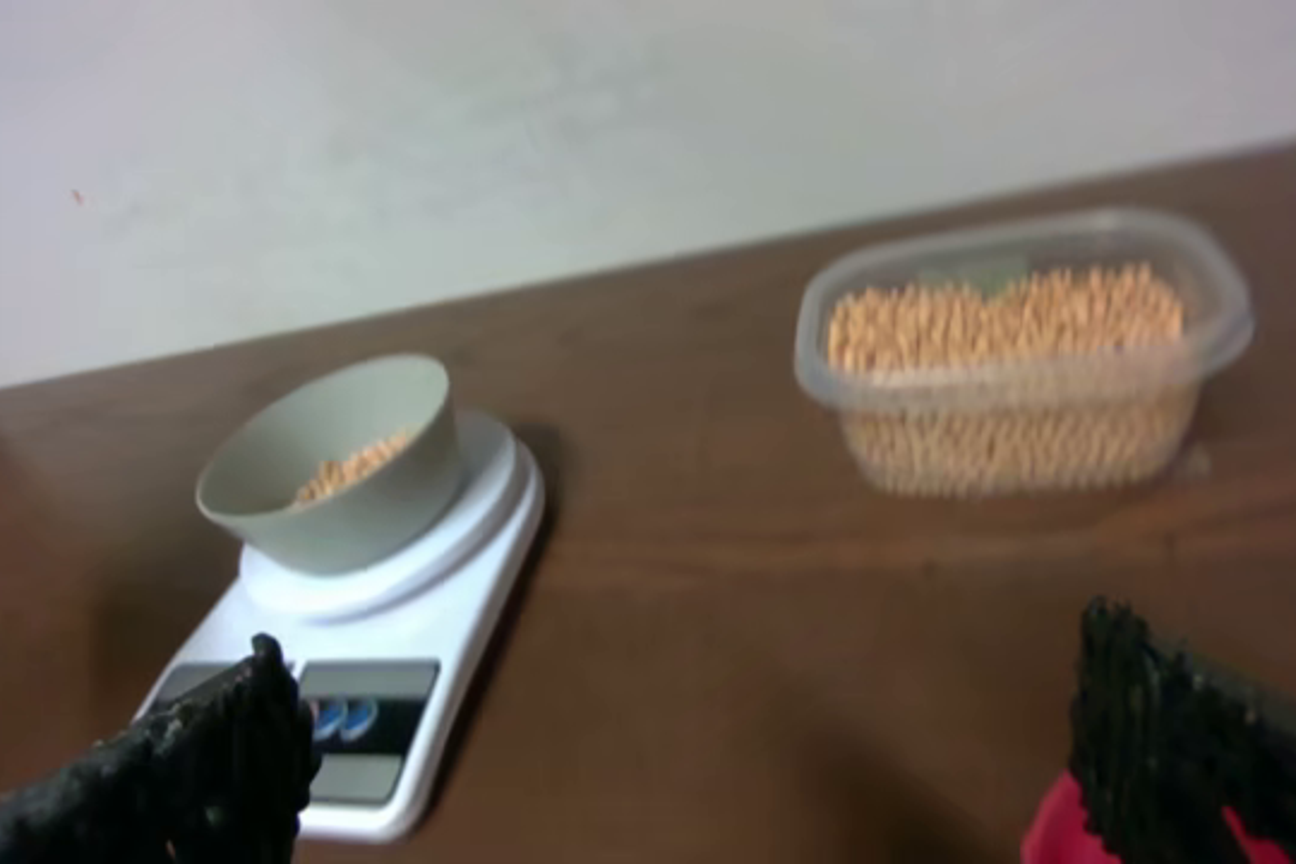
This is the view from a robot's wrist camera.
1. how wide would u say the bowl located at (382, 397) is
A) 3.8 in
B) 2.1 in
A)
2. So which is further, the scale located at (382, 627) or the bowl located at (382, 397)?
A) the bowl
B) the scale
A)
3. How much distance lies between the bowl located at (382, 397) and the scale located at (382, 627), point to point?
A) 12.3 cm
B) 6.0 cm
A)
